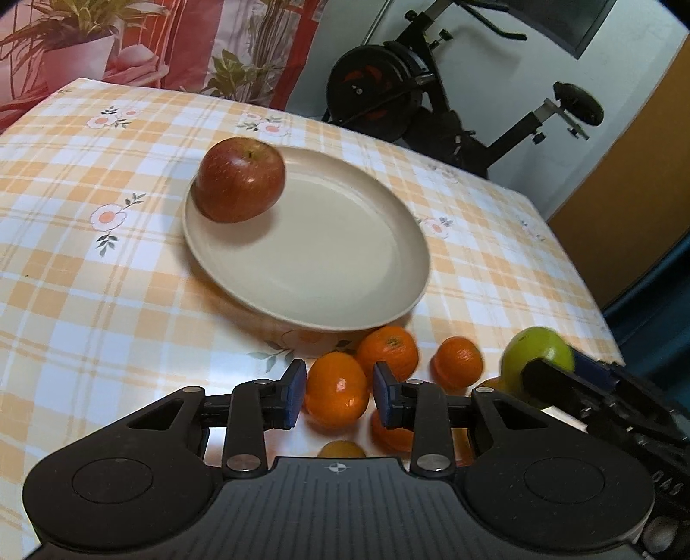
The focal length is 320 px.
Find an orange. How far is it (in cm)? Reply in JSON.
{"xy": [336, 397], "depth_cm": 14.4}
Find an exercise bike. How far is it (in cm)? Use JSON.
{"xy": [377, 86], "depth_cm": 113.5}
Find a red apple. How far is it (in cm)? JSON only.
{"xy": [240, 178], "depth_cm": 19.5}
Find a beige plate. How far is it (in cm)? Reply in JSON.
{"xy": [339, 255], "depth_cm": 25.3}
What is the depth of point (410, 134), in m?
1.219
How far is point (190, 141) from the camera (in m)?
0.283
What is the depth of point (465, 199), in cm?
42.5
